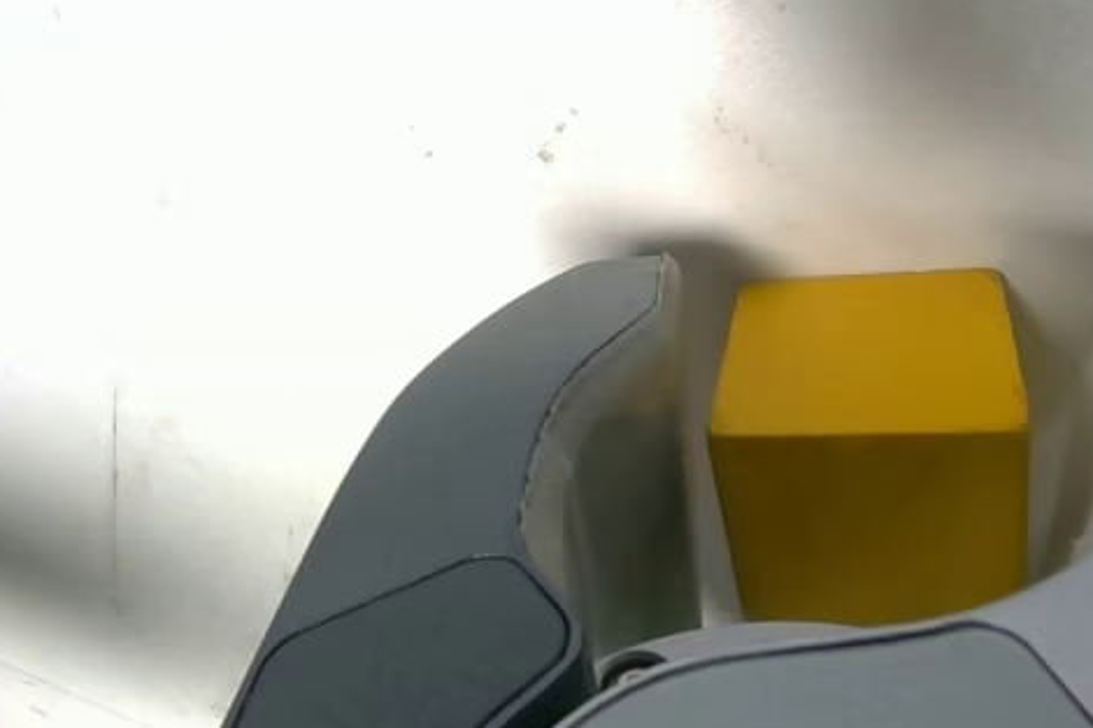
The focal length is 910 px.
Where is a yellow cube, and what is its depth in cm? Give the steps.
Location: (868, 417)
Endpoints: (712, 460), (1025, 440)
Span in pixels = sqrt((1025 - 712)**2 + (460 - 440)**2) = 314 px
Real span ~ 3.8 cm
Depth = focal length * real span / span in pixels = 910 * 3.8 / 314 = 11.0 cm
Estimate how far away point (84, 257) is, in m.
0.177
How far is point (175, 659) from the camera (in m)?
0.254
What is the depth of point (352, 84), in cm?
14.4
